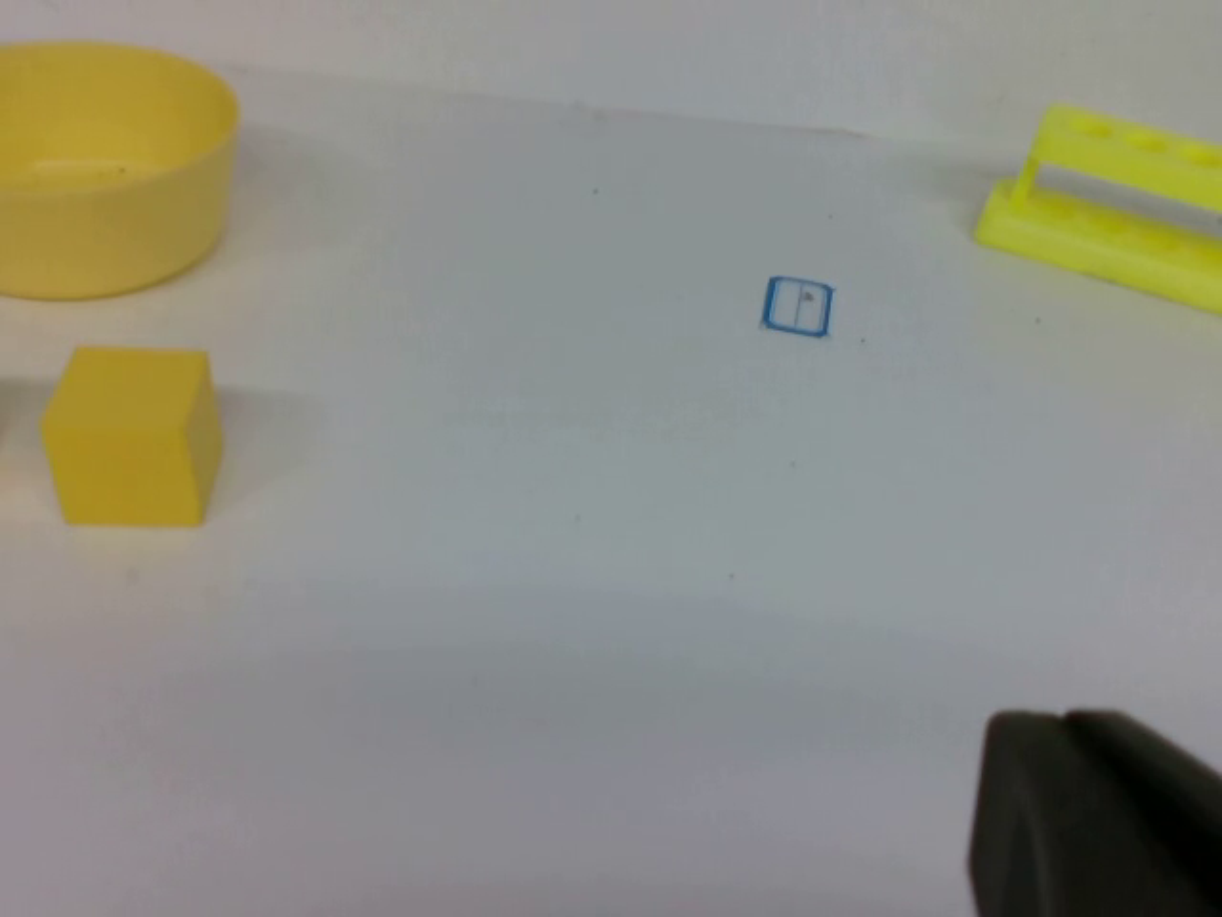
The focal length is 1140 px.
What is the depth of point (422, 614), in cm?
31.7
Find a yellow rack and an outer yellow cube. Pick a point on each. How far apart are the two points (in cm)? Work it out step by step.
Yellow rack: pixel (1033, 220), depth ≈ 48.6 cm
Outer yellow cube: pixel (134, 419), depth ≈ 30.7 cm
Gap across the image ≈ 32.0 cm
Depth gap = 48.6 - 30.7 = 17.9 cm
Total distance = √(gap across the image² + depth gap²) = √(32.0² + 17.9²) = 36.7 cm
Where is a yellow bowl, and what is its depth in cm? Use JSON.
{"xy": [117, 134], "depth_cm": 46.4}
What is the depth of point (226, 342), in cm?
39.7
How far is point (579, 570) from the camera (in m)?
0.335
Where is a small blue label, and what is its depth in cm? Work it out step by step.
Pixel: (795, 304)
Edges: (767, 301), (831, 311)
Size in the image = √((831 - 767)² + (311 - 301)²) = 65 px
Real size ≈ 2.5 cm
Depth = focal length · real size / size in the image = 1140 · 2.5 / 65 = 43.8 cm
